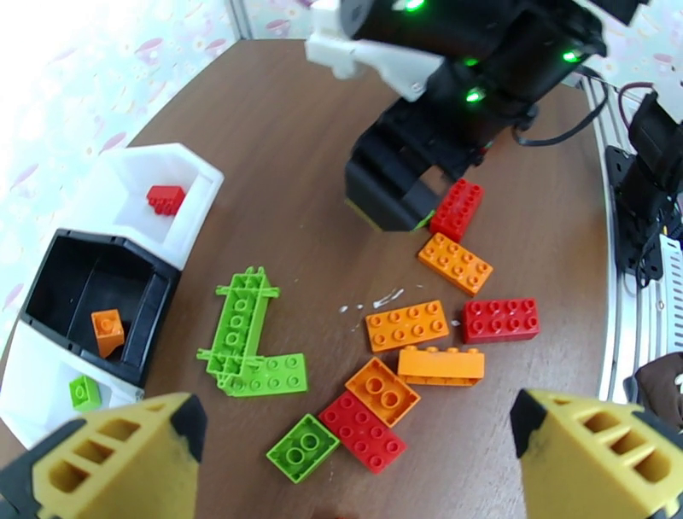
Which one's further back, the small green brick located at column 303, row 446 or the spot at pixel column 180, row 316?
spot at pixel column 180, row 316
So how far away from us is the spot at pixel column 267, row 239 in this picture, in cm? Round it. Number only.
36
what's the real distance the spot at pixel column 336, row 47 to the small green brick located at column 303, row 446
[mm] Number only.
279
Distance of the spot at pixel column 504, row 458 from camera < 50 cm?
Yep.
